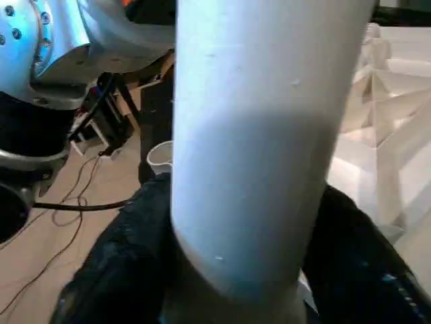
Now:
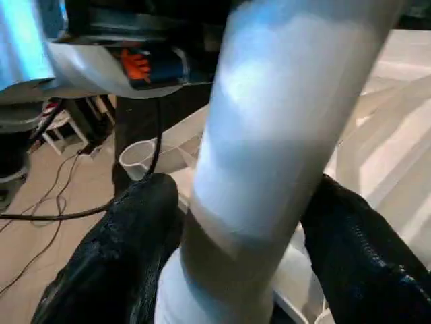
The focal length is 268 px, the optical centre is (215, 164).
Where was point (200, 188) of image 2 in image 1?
moved
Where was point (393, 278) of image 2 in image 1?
on the gripper
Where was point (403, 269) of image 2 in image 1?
on the gripper
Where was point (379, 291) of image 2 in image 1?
on the gripper
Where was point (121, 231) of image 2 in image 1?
on the gripper
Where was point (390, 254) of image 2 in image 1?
on the gripper
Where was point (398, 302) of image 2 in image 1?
on the gripper
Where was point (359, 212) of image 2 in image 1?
on the gripper
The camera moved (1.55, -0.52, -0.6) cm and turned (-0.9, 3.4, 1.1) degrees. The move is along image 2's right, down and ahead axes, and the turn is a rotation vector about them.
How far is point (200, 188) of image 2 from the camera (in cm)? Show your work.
Match in image 1: it moved, so can't triangulate
Estimated depth ≈ 8.3 cm
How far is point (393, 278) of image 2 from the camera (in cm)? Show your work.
Match in image 1: it moves with the camera, so can't triangulate
Estimated depth ≈ 6.0 cm
